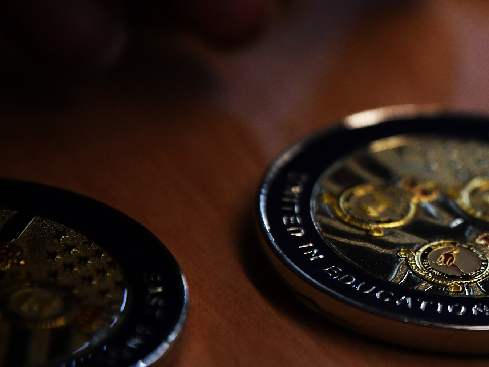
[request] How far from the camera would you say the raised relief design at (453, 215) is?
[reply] 13.9cm
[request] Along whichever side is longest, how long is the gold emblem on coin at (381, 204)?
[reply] 1.2cm
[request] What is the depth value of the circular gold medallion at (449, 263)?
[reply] 13.0cm
